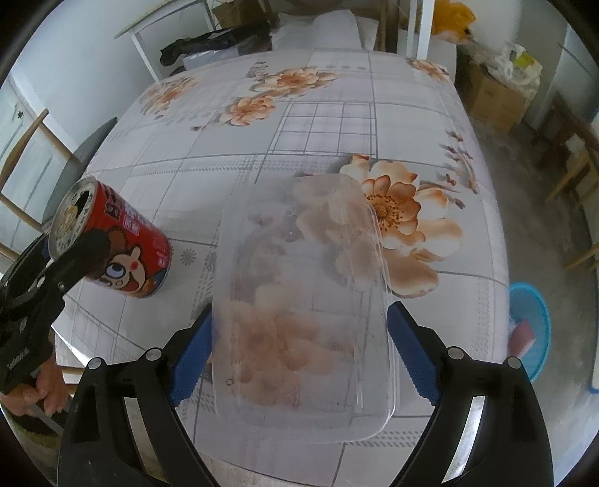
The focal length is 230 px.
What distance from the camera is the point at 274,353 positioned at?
131 mm

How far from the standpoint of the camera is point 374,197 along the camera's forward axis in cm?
16.7

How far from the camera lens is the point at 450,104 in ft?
0.720

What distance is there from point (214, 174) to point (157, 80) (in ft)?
3.457

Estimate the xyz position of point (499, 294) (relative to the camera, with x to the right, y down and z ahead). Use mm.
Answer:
(150, 38, 126)

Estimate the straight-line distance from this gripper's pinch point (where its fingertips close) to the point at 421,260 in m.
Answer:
0.084

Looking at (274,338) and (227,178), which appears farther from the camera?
(227,178)

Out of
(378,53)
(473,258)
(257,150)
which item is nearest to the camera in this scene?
(473,258)

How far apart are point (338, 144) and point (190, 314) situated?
19.0cm

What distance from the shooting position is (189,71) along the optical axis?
383 millimetres

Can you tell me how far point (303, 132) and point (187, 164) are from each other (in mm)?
129

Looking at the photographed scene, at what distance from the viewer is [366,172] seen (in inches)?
7.01

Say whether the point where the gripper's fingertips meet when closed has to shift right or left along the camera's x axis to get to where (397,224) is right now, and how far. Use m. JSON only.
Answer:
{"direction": "right", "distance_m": 0.065}

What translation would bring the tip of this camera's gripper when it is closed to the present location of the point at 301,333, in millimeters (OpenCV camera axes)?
(-3, 19, 6)

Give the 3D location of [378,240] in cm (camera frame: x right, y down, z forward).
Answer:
(4.9, -0.3, 14.8)

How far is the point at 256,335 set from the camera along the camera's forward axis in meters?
0.136

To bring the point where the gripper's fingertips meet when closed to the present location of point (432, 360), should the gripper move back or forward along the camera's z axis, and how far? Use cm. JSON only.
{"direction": "back", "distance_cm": 6.1}

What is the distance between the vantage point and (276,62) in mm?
306

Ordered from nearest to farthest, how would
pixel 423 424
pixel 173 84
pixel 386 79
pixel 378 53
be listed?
pixel 423 424, pixel 386 79, pixel 378 53, pixel 173 84

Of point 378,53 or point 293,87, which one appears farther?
point 378,53

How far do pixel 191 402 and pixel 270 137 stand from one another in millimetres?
243

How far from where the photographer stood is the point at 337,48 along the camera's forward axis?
0.313m

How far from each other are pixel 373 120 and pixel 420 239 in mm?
138

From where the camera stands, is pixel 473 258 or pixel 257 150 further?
pixel 257 150

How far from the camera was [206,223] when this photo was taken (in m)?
0.178

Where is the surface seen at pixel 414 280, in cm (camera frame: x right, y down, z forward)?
(7.2, 2.3, 13.8)

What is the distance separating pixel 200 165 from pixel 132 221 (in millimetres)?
110
